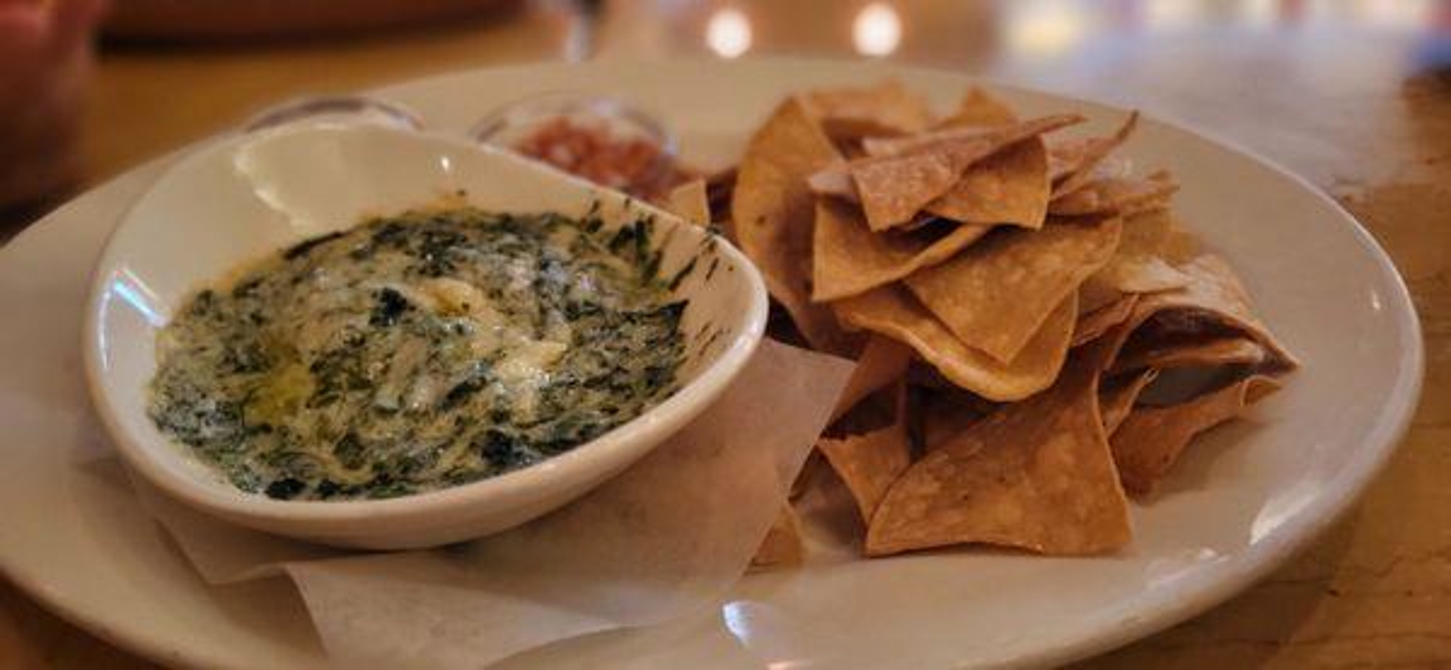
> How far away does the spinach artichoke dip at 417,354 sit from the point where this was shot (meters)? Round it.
Around 0.49 meters.
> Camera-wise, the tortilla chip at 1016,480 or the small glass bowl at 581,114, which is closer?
The tortilla chip.
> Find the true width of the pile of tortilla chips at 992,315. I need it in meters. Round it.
Around 0.14 meters.
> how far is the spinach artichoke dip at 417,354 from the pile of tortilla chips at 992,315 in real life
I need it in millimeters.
Around 139 millimeters.
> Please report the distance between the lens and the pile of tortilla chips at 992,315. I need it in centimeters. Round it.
Around 52 centimeters.
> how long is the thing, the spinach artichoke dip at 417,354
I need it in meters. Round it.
Around 0.13 meters.
